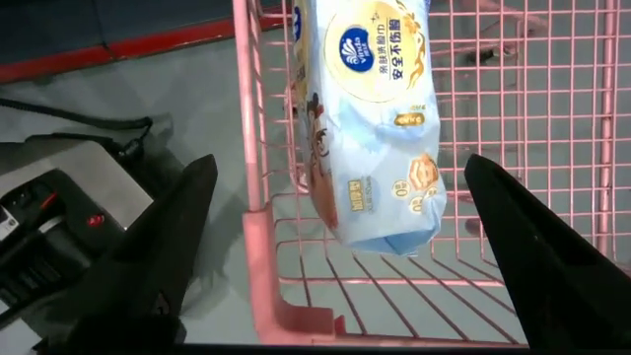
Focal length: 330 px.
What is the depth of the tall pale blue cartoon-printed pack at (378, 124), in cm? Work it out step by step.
Actual size ≈ 8.6 cm
Opposite edges: (301, 132), (439, 119)
Size in pixels = √((439 − 301)² + (132 − 119)²) = 139 px
Distance from the camera = focal length × actual size / size in pixels = 330 × 8.6 / 139 = 20.4 cm
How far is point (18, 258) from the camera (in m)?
0.73
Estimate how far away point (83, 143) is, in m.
0.67
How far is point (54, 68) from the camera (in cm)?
85.2
